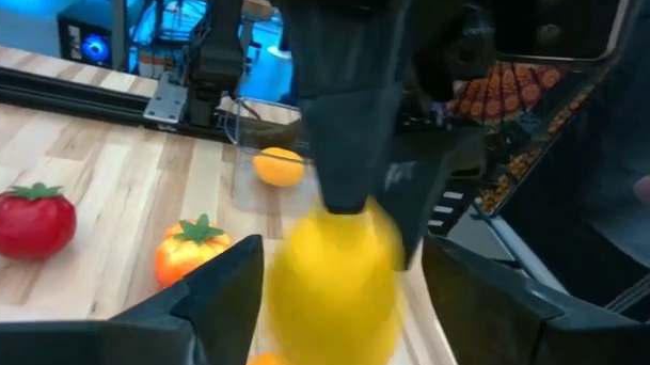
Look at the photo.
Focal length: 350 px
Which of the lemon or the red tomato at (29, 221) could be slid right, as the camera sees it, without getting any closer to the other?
the lemon
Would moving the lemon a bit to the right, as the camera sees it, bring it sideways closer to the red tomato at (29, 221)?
no
